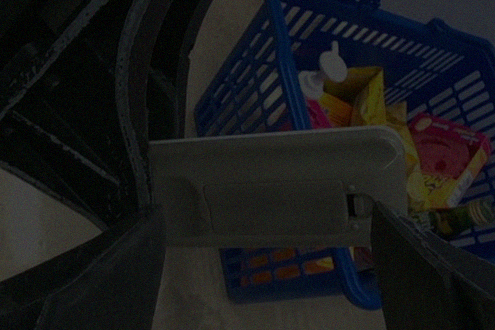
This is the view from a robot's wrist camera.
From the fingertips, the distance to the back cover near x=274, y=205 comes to 3cm.
